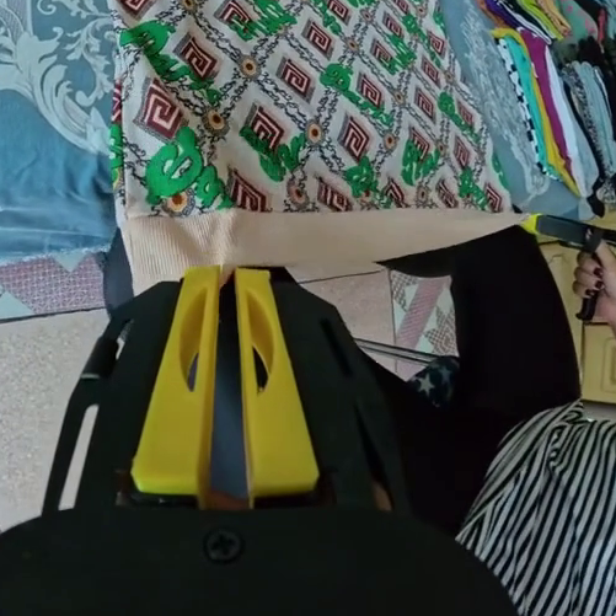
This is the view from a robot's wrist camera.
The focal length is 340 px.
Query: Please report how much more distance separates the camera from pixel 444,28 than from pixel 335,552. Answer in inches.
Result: 19.9 in.
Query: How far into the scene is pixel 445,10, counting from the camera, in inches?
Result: 22.4 in.
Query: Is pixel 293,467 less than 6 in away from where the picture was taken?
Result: Yes.
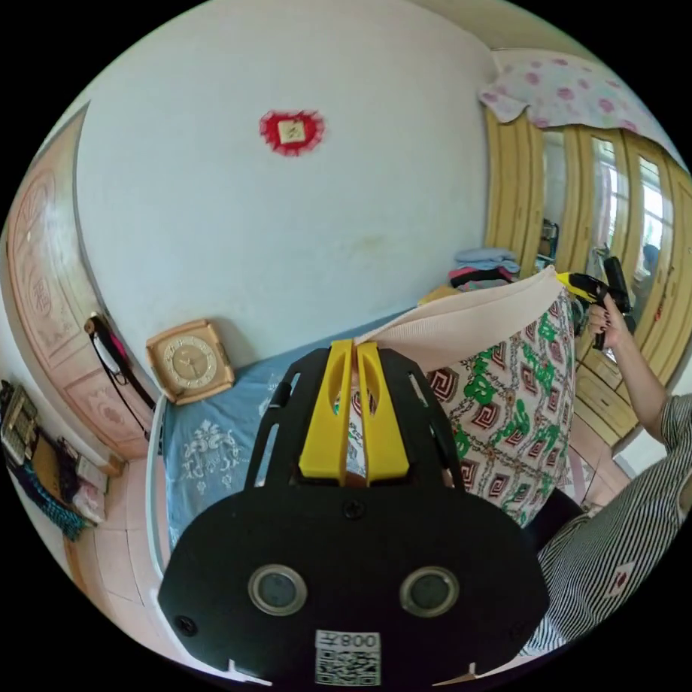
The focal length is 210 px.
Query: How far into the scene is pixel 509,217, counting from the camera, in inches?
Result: 49.3 in.
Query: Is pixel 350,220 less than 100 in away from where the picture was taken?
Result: Yes.
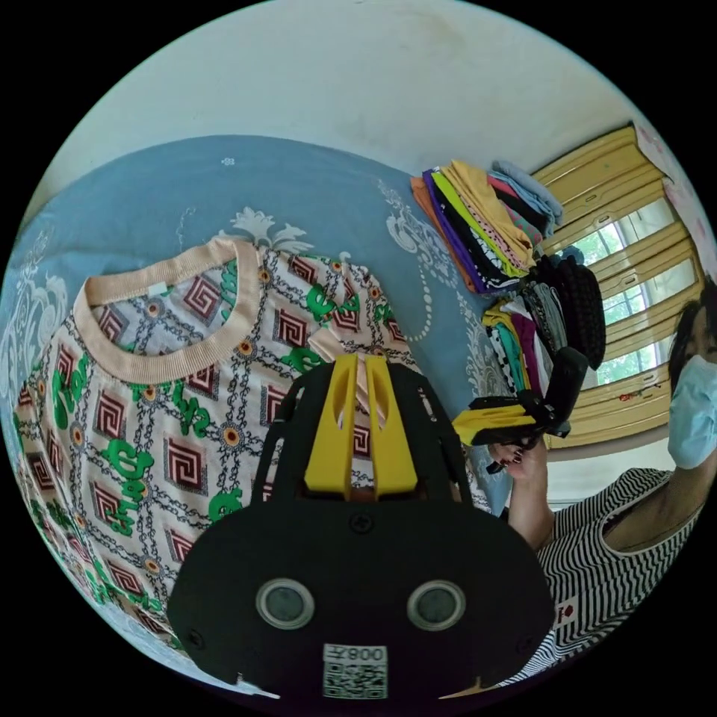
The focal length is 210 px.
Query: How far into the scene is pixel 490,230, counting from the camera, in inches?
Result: 18.9 in.
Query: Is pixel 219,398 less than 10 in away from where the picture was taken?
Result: Yes.
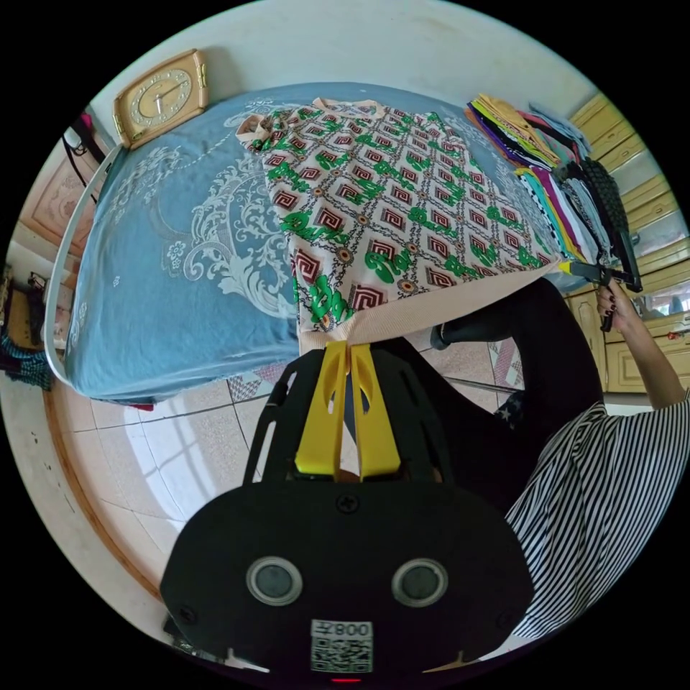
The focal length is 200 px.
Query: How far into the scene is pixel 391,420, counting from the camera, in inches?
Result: 3.0 in.
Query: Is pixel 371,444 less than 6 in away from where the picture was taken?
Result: Yes.
